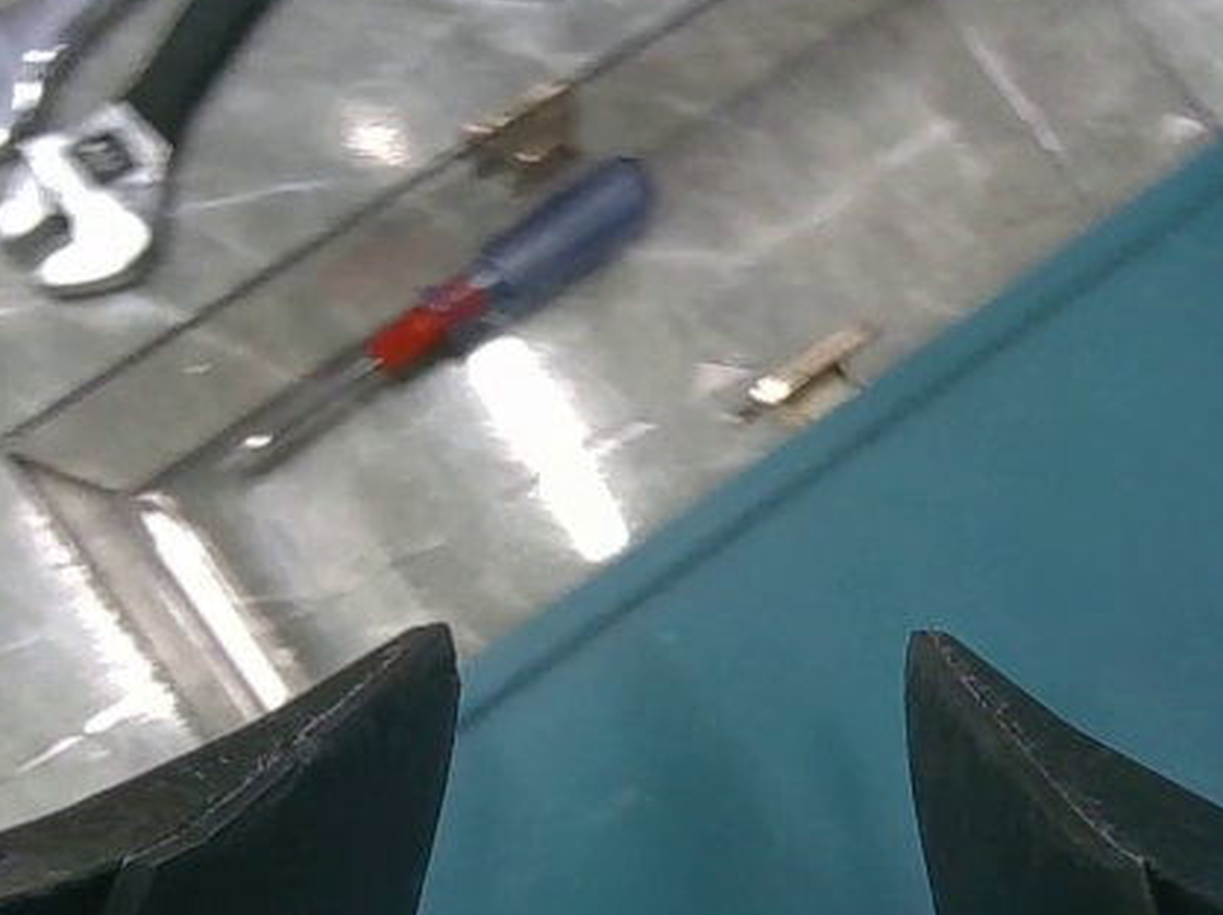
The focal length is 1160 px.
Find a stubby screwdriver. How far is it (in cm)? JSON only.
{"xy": [596, 212], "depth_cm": 37.7}
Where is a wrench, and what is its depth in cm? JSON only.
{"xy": [4, 51], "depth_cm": 36.6}
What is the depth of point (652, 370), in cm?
38.1
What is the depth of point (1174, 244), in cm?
23.4
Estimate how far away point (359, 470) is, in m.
0.366
